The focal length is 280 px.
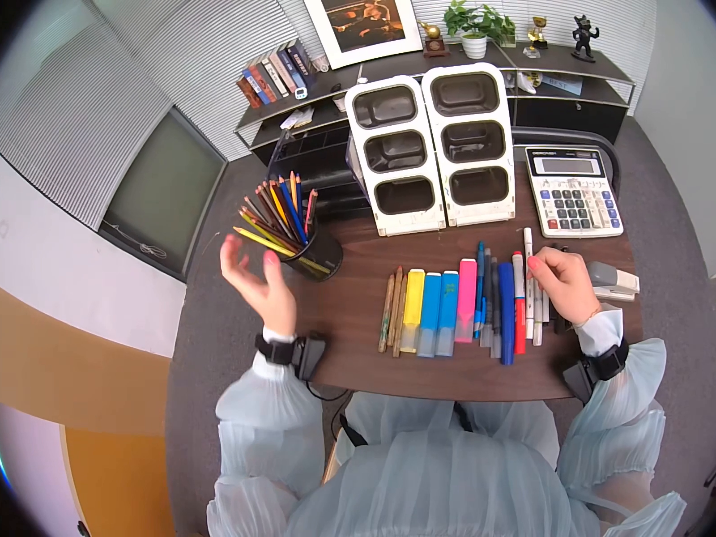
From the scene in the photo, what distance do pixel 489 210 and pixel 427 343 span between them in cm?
21.0

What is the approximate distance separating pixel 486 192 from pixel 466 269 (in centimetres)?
11.9

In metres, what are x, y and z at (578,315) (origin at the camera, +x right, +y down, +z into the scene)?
(0.240, 0.052, 0.226)

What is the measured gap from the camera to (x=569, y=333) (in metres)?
0.289

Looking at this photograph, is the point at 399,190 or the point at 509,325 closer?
the point at 509,325

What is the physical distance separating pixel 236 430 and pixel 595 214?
2.015 feet

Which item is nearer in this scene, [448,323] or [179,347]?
[448,323]

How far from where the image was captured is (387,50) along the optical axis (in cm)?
105.7

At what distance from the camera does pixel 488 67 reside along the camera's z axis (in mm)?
235

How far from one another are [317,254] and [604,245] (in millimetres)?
477

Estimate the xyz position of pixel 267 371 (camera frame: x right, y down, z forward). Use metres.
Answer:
(-0.123, 0.137, 0.336)

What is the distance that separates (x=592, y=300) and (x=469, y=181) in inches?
10.56

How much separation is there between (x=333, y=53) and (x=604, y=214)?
1418 mm

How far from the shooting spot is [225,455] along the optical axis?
0.273 m

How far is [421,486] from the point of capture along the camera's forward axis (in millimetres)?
202

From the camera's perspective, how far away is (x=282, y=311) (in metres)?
0.327

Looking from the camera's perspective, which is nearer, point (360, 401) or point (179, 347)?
point (360, 401)

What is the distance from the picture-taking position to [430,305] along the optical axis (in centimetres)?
36.7

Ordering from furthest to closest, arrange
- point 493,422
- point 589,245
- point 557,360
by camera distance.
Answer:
1. point 493,422
2. point 589,245
3. point 557,360

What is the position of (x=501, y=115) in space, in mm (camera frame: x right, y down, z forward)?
(176, -191, 269)

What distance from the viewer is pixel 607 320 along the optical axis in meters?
0.203

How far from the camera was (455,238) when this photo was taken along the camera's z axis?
0.399 m

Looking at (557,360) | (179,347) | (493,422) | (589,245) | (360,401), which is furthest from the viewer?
(179,347)
